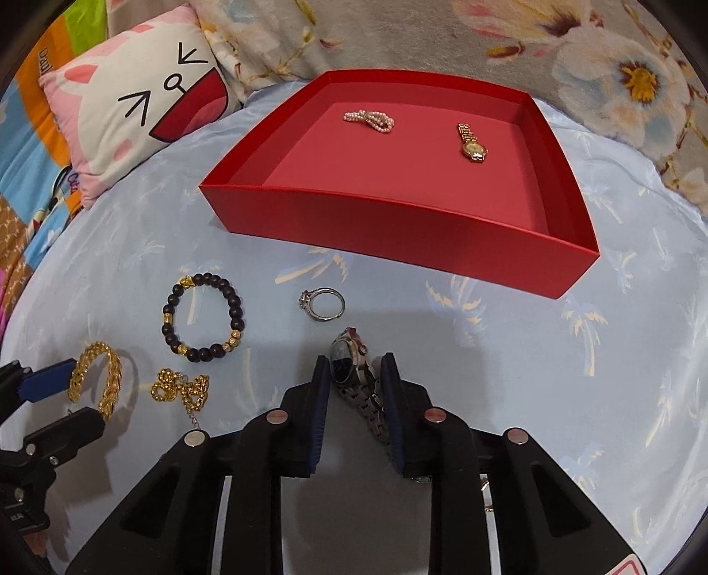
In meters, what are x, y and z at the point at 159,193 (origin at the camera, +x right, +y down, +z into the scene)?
(-0.233, -0.123, 0.246)

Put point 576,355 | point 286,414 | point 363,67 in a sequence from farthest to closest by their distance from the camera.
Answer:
1. point 363,67
2. point 576,355
3. point 286,414

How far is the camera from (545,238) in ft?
0.344

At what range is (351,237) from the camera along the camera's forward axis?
153 millimetres

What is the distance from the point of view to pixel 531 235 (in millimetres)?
107

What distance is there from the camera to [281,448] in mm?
66

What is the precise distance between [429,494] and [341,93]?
38.9 centimetres

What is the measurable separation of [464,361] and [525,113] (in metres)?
0.284

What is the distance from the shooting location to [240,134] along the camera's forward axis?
0.292m

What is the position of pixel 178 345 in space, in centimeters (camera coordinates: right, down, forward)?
(-10.4, 2.9, 13.5)

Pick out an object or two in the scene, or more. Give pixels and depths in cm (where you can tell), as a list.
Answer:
- ring (322, 303)
- pearl strand (369, 120)
- red tray (398, 220): 13.1 cm
- silver watch (349, 361): 12.0 cm
- bead bracelet (204, 318)

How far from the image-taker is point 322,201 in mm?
133

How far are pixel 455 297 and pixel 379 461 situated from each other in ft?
0.312

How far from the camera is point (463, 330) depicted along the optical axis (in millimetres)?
136

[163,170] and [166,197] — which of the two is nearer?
[166,197]

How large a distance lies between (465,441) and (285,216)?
0.144 m

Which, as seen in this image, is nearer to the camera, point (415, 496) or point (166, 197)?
point (415, 496)

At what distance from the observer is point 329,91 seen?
0.269m
